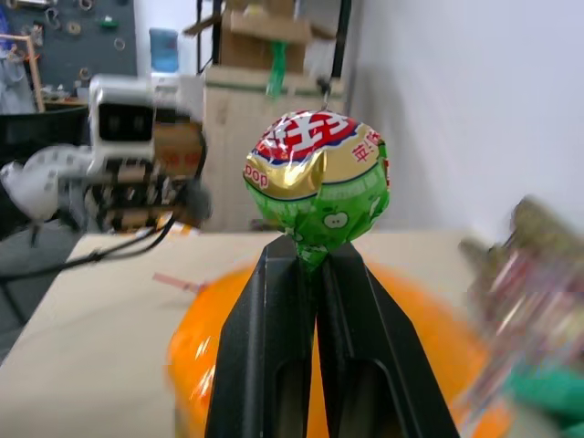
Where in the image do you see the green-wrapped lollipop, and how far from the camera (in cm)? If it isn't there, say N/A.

x=318, y=178, 6.7 cm

